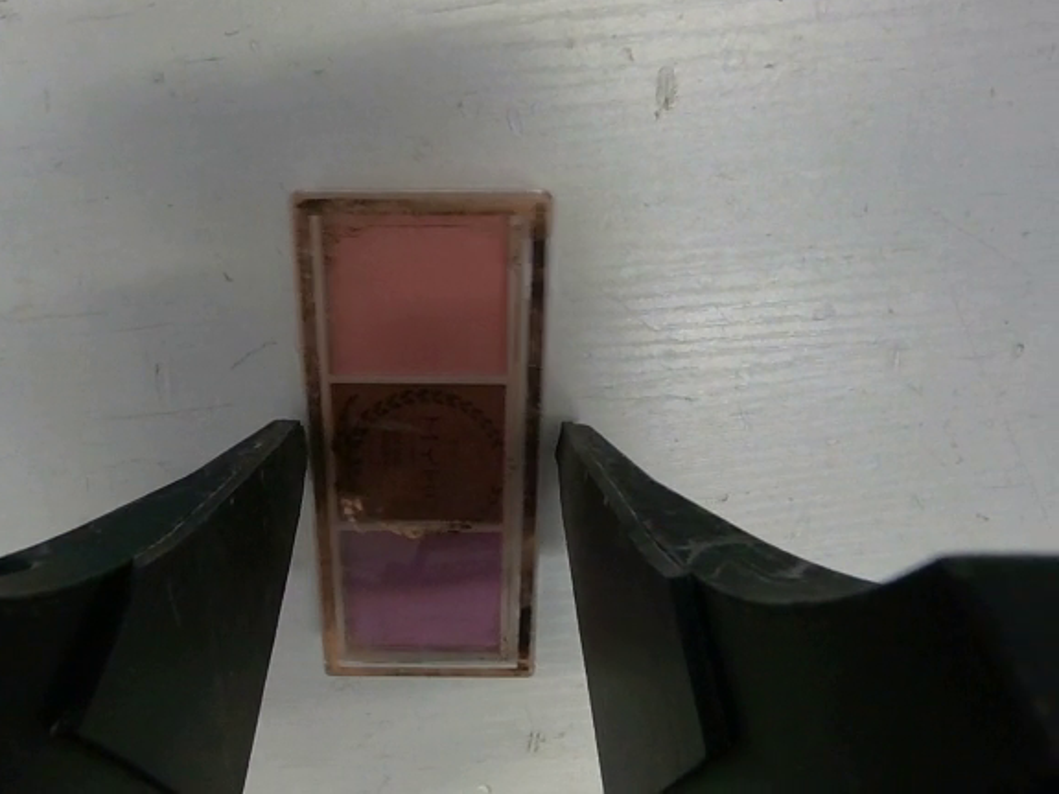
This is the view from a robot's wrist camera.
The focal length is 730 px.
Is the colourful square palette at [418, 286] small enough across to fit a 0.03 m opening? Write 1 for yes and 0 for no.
0

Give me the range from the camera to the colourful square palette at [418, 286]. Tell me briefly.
In this image, the depth of the colourful square palette at [418, 286] is roughly 0.141 m.

